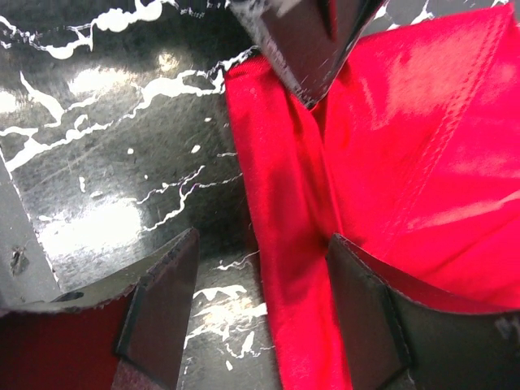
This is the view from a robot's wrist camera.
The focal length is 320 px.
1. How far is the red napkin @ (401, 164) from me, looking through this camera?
15.9 cm
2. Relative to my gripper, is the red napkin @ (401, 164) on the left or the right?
Right
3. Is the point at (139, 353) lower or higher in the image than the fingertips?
Lower
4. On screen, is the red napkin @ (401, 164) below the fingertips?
No
